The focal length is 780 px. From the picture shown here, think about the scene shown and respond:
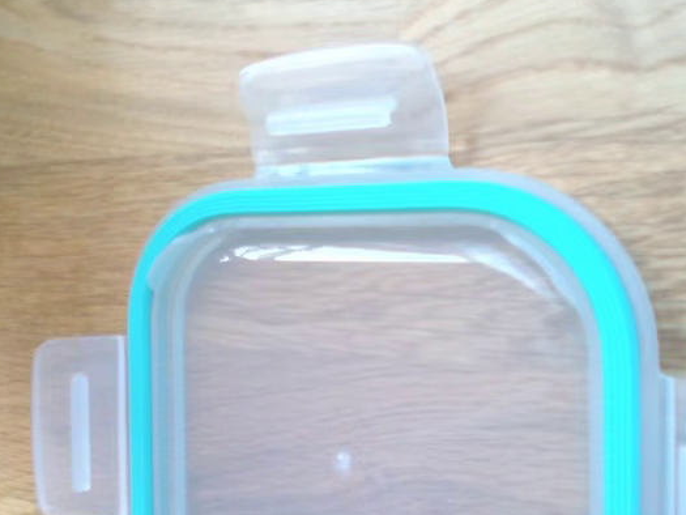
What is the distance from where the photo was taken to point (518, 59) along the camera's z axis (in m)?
0.16

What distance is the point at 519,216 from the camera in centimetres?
15.9

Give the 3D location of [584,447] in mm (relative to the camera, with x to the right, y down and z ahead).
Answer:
(48, 38, 159)

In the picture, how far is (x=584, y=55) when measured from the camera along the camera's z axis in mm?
155

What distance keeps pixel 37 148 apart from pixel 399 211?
11.9 cm

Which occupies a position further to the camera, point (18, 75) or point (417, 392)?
point (18, 75)

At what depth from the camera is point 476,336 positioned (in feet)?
0.55

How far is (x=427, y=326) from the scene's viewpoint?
17.3 centimetres

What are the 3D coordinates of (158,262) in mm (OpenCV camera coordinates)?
(-48, 1, 203)

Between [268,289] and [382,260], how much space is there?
1.26 inches

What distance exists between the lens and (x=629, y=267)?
153 mm

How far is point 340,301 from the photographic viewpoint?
7.23 inches

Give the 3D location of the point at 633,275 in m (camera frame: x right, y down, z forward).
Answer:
(0.056, 0.003, 0.153)

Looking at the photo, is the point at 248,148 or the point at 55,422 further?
the point at 55,422

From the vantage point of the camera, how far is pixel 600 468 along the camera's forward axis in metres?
0.16

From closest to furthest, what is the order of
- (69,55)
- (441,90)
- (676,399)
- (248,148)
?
(676,399), (441,90), (248,148), (69,55)

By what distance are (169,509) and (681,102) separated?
0.511ft

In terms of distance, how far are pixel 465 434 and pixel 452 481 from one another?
0.01 m

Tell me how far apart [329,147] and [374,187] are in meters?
0.02

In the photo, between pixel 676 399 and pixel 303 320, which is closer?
pixel 676 399

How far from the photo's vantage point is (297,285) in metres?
0.19

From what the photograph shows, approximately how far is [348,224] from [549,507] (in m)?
0.07

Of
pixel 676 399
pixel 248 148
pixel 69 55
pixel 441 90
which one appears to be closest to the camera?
pixel 676 399
